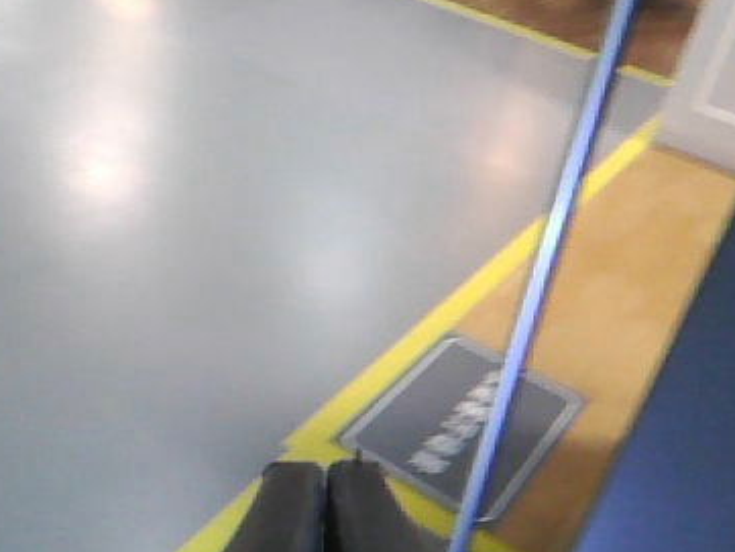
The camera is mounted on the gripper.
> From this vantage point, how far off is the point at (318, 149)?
2.6 m
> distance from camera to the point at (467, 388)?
1.8 m
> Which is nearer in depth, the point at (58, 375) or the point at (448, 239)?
The point at (58, 375)
